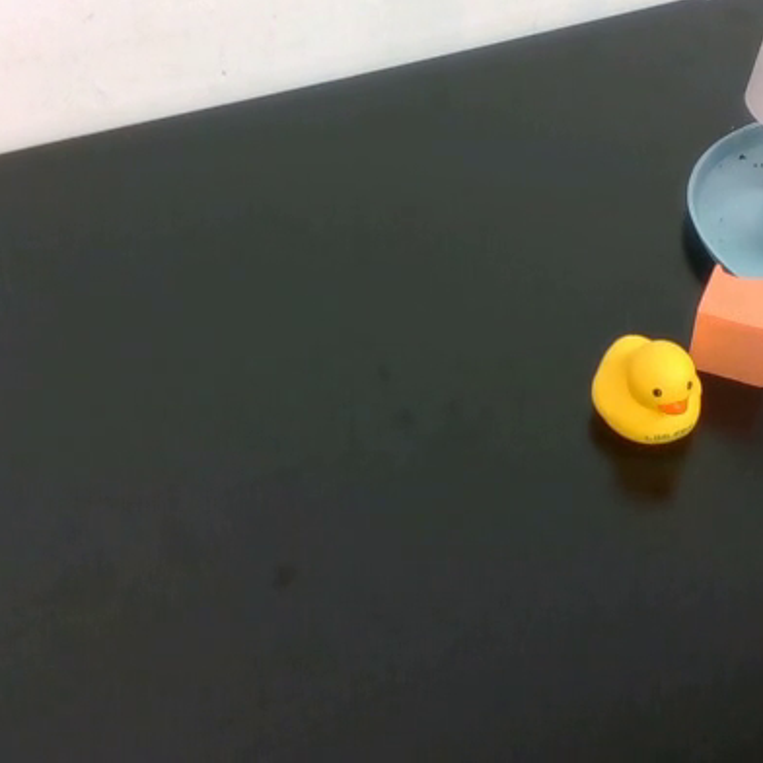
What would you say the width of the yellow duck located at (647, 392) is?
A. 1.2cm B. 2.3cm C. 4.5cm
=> C. 4.5cm
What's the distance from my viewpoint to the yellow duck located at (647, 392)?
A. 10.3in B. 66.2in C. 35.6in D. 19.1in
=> D. 19.1in
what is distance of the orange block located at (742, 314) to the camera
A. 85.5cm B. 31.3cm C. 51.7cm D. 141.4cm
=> C. 51.7cm
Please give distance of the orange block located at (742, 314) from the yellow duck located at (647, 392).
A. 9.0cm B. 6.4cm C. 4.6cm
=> B. 6.4cm
